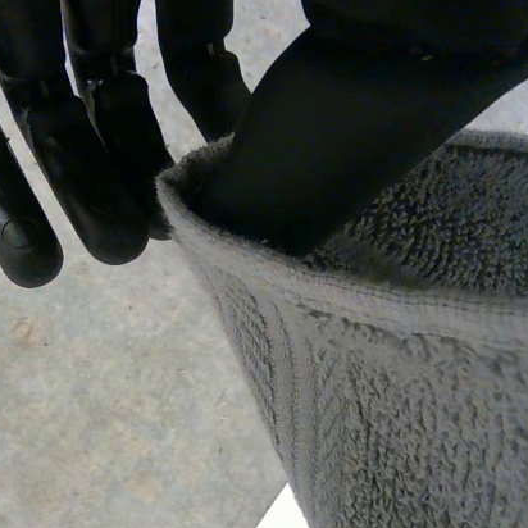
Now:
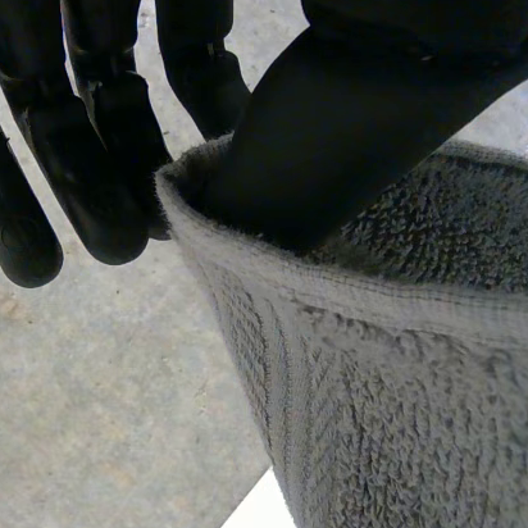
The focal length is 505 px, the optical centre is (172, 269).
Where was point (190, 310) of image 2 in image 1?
[204, 321]
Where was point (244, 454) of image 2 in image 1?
[268, 460]
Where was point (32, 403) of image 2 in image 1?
[54, 424]
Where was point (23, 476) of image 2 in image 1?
[50, 498]
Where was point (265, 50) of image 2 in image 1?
[259, 57]
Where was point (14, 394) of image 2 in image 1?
[35, 417]
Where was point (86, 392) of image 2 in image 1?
[106, 410]
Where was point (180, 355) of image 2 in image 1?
[196, 366]
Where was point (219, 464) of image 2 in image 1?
[244, 473]
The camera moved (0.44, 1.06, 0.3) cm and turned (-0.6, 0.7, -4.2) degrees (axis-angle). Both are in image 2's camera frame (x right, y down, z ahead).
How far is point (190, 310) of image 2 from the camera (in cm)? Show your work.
Same point in image 1: (204, 321)
Lens distortion: small
Without the rotation = (204, 321) rotated by (0.6, -0.7, 4.2) degrees = (194, 318)
Disparity in y = 318 − 310 = 8 px, too small to triangulate
Depth ≈ 70.4 cm
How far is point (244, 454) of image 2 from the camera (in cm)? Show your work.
Same point in image 1: (268, 460)
Lens distortion: small
Without the rotation = (268, 460) rotated by (0.6, -0.7, 4.2) degrees = (247, 460)
Disparity in y = 460 − 454 = 6 px, too small to triangulate
Depth ≈ 69.2 cm
